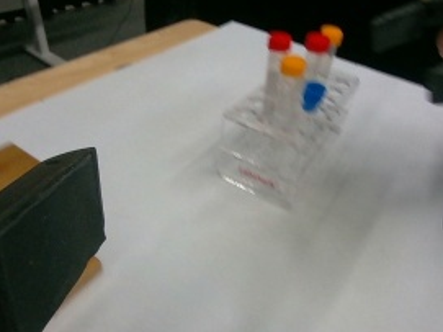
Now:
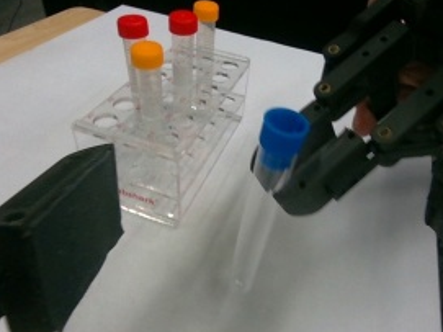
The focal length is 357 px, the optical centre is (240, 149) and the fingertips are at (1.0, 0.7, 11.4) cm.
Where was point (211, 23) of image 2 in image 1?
[333, 45]
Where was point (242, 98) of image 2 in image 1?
[345, 114]
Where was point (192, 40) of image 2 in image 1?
[320, 58]
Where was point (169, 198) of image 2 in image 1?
[287, 184]
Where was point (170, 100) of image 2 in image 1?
[297, 105]
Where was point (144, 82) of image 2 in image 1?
[280, 87]
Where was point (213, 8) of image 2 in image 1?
[335, 32]
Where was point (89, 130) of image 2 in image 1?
[235, 119]
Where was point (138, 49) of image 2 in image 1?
[285, 60]
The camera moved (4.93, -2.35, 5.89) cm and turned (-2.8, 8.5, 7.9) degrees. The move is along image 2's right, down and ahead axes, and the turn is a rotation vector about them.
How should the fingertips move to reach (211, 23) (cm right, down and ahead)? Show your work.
Same point in image 1: (333, 45)
Lens distortion: small
Corrected for the turn = (333, 45) rotated by (2.8, -8.5, -7.9) degrees = (263, 20)
Parallax in x = 263 - 211 = 52 px
Pixels from centre = 263 - 240 = 23 px
Depth = (focal length * move right - pixels from centre * move ahead) / parallax = (357 * 4.93 - 23 * 5.89) / 52 = (1760.01 - 135.47) / 52 = 1624.54 / 52 = 31.2 cm
Right of the camera = (x - centre x) * depth / focal length = (211 - 240) * 31.2 / 357 = -2.5 cm
Down from the camera = (y - centre y) * depth / focal length = (23 - 149) * 31.2 / 357 = -11.0 cm
Offset = (right, down, depth) - fingertips = (-2.5, -11.0, 31.2) - (1.0, 0.7, 11.4) = (-3.5, -11.7, 19.8) cm
Is that point where the fingertips would close? no
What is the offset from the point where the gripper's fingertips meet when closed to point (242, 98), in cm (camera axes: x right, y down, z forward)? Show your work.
Same point in image 1: (345, 114)
Lens distortion: small
Corrected for the turn = (345, 114) rotated by (2.8, -8.5, -7.9) degrees = (283, 87)
Parallax in x = 283 - 242 = 41 px
Pixels from centre = 283 - 240 = 43 px
Depth = (focal length * move right - pixels from centre * move ahead) / parallax = (357 * 4.93 - 43 * 5.89) / 41 = (1760.01 - 253.27) / 41 = 1506.74 / 41 = 36.7 cm
Right of the camera = (x - centre x) * depth / focal length = (242 - 240) * 36.7 / 357 = 0.2 cm
Down from the camera = (y - centre y) * depth / focal length = (98 - 149) * 36.7 / 357 = -5.2 cm
Offset = (right, down, depth) - fingertips = (0.2, -5.2, 36.7) - (1.0, 0.7, 11.4) = (-0.8, -5.9, 25.3) cm
Is that point where the fingertips would close? no
